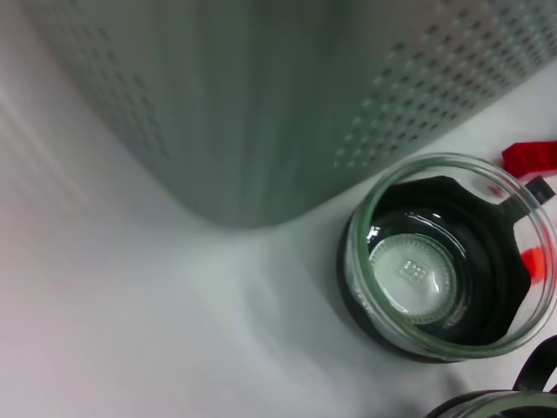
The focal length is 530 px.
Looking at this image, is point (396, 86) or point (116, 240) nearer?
point (396, 86)

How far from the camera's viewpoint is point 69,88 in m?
0.242

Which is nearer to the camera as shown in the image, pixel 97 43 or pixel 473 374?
pixel 97 43

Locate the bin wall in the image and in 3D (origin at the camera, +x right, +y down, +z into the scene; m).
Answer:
(262, 97), at (-0.002, -0.026, 0.121)

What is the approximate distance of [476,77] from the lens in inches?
7.29

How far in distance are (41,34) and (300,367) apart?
0.176m

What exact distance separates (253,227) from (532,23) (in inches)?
4.91

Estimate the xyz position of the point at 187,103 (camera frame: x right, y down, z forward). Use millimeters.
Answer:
(-21, -27, 132)

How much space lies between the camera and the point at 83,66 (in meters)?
0.189

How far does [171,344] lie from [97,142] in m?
0.094

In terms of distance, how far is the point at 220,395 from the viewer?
20.7cm

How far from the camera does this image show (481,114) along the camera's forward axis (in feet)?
0.870

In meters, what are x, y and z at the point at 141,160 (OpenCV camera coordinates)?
(-0.056, -0.022, 0.226)

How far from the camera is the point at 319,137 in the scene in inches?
6.01

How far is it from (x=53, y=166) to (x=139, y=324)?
7.8 cm

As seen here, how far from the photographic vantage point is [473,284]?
226mm

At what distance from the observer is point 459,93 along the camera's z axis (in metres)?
0.194

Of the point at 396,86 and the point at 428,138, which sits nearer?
the point at 396,86
